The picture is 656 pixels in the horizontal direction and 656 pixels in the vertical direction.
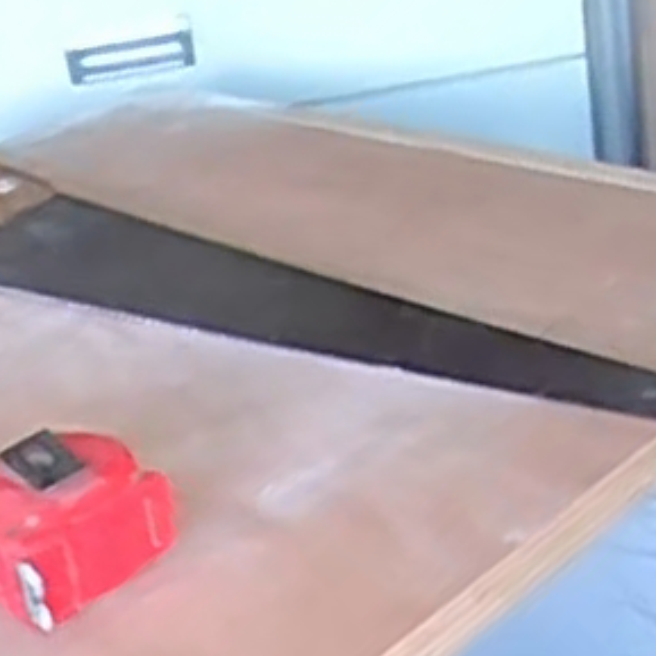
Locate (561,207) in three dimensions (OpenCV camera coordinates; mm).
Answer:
(117, -61, 706)

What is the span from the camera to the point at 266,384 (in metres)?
0.587

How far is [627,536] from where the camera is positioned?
0.837 m

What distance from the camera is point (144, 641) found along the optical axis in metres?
0.455

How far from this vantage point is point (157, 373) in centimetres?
61.3

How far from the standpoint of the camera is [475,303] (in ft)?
2.109

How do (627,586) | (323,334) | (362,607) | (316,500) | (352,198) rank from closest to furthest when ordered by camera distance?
(362,607) → (316,500) → (323,334) → (352,198) → (627,586)

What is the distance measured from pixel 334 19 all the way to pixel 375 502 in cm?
79.6

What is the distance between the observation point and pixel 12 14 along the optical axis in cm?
112.3

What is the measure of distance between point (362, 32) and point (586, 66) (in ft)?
0.645

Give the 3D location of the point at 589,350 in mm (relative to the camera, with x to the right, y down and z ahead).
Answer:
(107, 9, 586)

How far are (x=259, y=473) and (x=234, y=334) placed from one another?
110 millimetres

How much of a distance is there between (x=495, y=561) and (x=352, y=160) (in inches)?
15.59

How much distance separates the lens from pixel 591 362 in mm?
562

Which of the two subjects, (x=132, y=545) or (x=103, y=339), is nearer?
(x=132, y=545)

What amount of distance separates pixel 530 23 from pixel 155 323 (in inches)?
25.82

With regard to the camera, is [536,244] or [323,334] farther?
[536,244]

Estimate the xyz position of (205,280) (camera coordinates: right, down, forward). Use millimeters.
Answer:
(-59, -23, 671)

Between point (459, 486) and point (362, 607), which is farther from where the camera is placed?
point (459, 486)

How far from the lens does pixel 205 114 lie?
2.997 ft

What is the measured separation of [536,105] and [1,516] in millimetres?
862

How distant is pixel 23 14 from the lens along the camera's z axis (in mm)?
1124

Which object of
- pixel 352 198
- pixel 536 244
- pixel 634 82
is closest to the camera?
pixel 536 244
